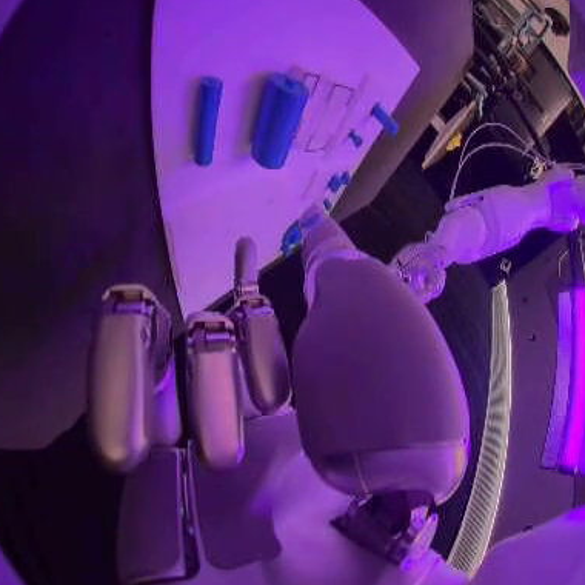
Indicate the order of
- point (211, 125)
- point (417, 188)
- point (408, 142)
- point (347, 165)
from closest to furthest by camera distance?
point (211, 125), point (347, 165), point (408, 142), point (417, 188)

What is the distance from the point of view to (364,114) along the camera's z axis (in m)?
0.24

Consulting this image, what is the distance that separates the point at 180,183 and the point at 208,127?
52 millimetres

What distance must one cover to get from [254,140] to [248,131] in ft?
0.04

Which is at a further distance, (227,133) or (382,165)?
(382,165)

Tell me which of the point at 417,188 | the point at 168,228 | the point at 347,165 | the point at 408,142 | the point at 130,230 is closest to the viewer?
the point at 130,230

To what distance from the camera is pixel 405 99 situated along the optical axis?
0.29m

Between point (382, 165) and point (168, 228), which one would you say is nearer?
point (168, 228)

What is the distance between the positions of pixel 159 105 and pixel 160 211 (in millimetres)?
77

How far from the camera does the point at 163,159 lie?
0.382 feet

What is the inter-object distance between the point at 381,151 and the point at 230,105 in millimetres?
424

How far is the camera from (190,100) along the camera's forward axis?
0.10 metres

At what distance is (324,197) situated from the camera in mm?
378

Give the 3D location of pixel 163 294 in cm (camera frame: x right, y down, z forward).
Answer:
(-16.3, 0.2, 23.2)

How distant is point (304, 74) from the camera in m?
0.13

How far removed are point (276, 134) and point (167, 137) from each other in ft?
0.26

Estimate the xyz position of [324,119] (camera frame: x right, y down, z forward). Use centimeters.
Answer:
(3.2, -14.0, 17.9)

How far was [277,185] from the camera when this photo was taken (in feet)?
0.81

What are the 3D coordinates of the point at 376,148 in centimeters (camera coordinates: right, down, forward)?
(18.3, -25.2, 38.7)

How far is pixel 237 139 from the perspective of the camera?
0.500 feet

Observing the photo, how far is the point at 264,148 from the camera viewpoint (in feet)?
0.49

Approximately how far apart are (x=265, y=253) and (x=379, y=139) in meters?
0.30

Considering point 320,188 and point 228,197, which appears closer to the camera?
point 228,197
